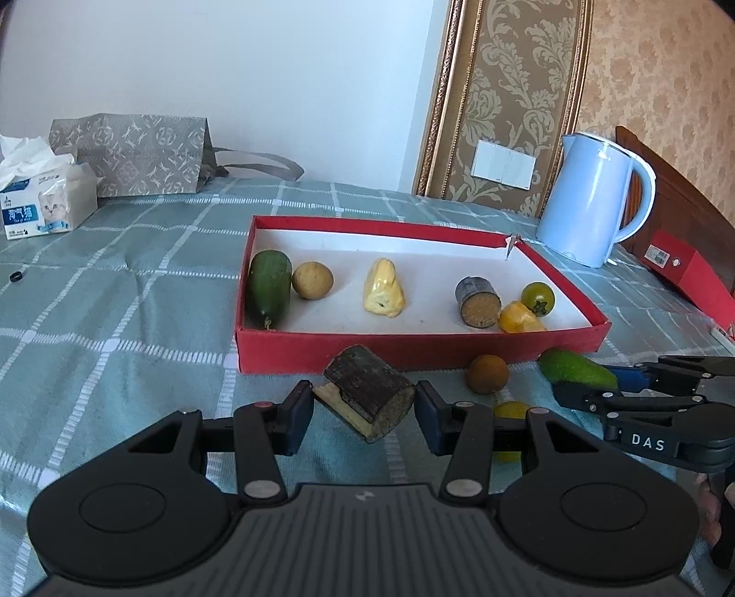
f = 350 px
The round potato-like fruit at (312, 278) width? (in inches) roughly 1.2 inches
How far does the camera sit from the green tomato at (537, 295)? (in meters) roughly 0.298 meters
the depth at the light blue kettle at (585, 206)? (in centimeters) roughly 49.8 centimeters
